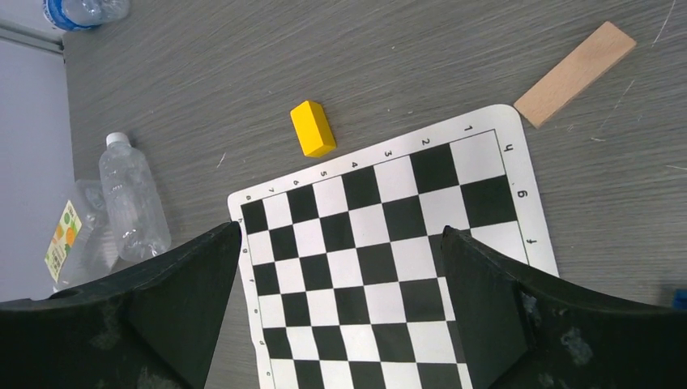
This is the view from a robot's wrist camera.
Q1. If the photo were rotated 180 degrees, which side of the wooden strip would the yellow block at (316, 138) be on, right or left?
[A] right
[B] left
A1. A

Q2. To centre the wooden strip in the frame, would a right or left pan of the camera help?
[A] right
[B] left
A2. A

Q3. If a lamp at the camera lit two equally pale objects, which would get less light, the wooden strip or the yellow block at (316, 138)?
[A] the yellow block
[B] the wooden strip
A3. A

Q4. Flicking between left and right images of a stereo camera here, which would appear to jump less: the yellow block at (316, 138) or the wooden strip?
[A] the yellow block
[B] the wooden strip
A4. A

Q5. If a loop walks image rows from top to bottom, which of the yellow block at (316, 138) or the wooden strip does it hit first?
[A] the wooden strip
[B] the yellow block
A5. A

